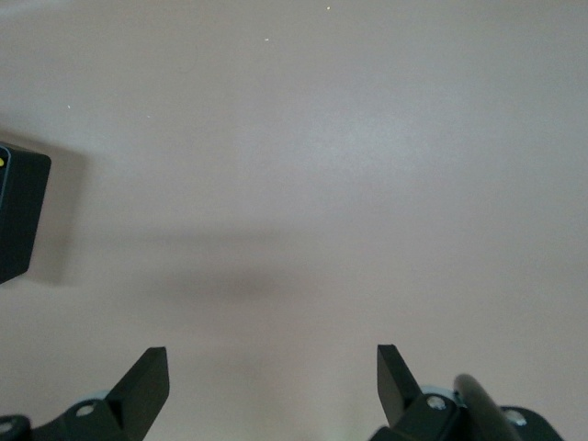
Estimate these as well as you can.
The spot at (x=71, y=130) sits 62.8 centimetres from the camera.
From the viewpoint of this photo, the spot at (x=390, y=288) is 64.7 centimetres away.
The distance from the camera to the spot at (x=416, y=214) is 63.0 centimetres.
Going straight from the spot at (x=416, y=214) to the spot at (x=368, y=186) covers 9.8 centimetres.
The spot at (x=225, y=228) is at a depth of 64.2 centimetres.
